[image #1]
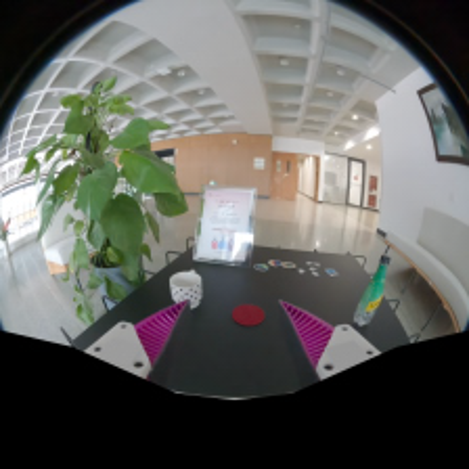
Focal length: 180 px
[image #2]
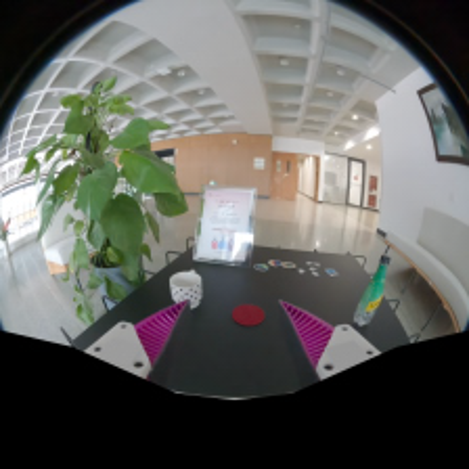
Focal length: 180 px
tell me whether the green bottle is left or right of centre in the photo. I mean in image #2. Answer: right
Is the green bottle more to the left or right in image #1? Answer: right
